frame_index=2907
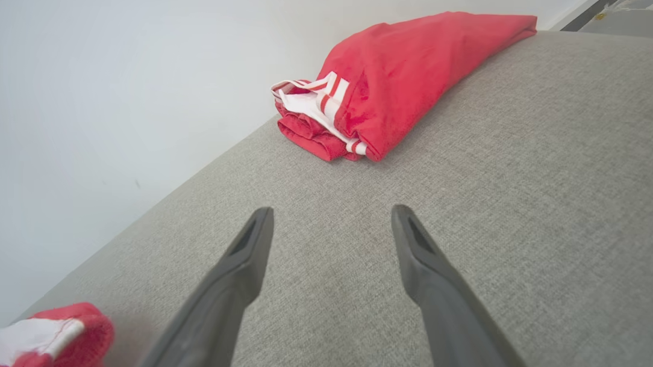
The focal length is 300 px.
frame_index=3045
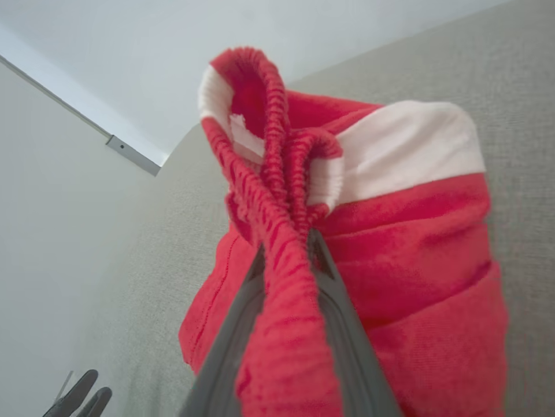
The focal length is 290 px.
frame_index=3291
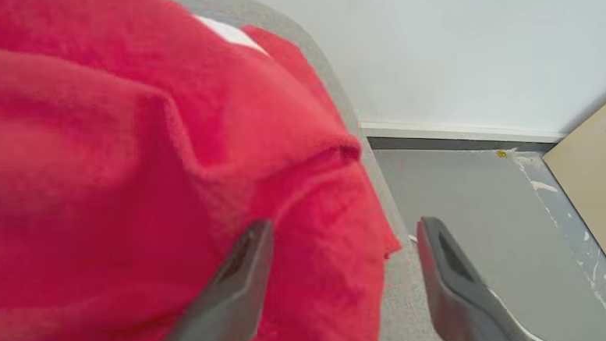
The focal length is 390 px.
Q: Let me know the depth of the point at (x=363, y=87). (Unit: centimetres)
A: about 59.2 centimeters
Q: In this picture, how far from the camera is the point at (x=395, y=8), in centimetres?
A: about 50.7 centimeters
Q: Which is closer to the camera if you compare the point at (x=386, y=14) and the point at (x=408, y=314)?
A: the point at (x=408, y=314)
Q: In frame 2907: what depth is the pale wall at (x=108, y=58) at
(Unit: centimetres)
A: about 47.4 centimeters
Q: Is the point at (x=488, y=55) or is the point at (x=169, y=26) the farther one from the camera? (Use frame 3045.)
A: the point at (x=169, y=26)
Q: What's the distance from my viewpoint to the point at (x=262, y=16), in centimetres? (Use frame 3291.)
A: about 33.6 centimeters
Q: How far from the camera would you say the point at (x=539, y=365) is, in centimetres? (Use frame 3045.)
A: about 9.4 centimeters
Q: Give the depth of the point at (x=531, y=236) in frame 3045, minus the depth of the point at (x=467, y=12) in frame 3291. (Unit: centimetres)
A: -40.7 centimeters
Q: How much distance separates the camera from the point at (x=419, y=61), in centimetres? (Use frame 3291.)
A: about 57.8 centimeters
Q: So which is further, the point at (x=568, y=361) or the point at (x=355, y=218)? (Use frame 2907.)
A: the point at (x=355, y=218)
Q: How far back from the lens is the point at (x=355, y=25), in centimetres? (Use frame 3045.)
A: about 46.7 centimeters
